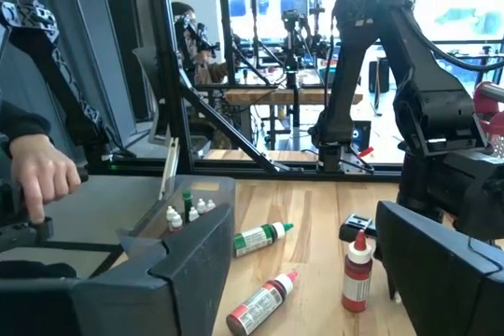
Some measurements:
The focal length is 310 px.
### vertical offset of the tiny red-capped bottle seen at (358,259) from the tool axis in the gripper frame in centimetres? Answer in a sentence.
You need 18 cm down.

### Where is the tiny red-capped bottle seen at (358,259) left-right relative to the gripper fingers, and how far in centimetres? Tell me briefly.
8 cm to the right, more or less.

### In this picture, how far from the camera is the tiny red-capped bottle seen at (358,259) in centimetres? Tell me briefly.
Close to 37 cm.

